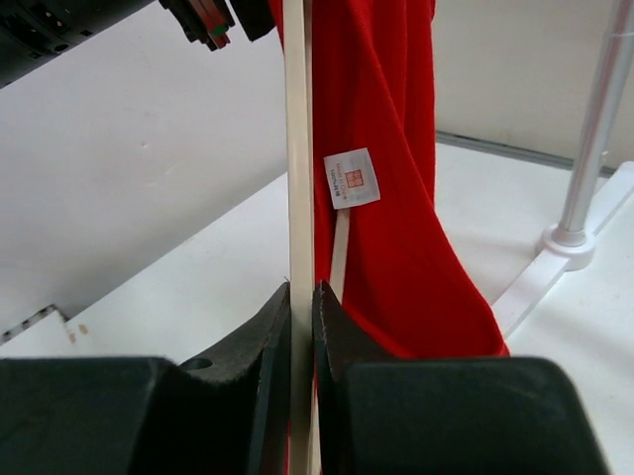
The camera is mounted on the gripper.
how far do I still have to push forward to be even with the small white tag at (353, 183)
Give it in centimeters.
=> 6
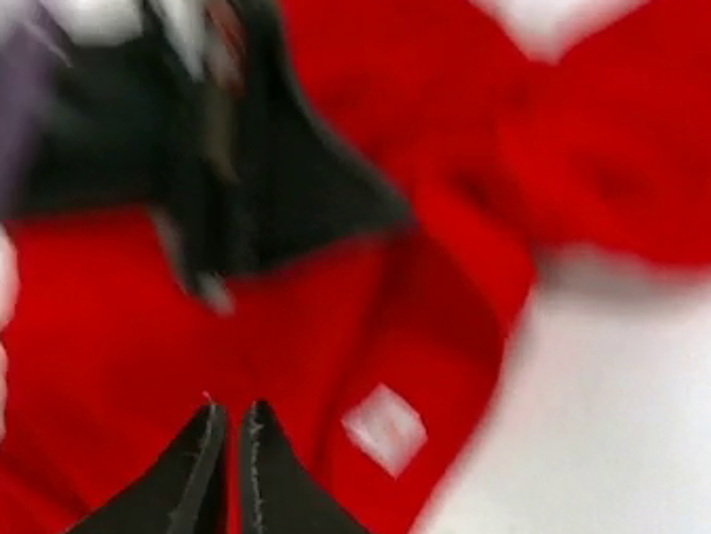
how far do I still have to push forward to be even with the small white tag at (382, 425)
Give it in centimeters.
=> 12
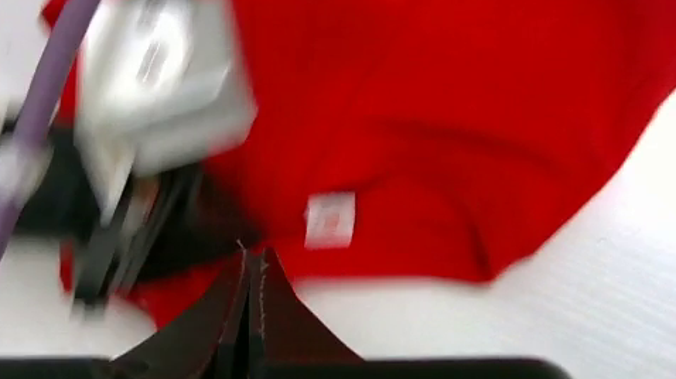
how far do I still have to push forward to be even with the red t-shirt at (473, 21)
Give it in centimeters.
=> 17
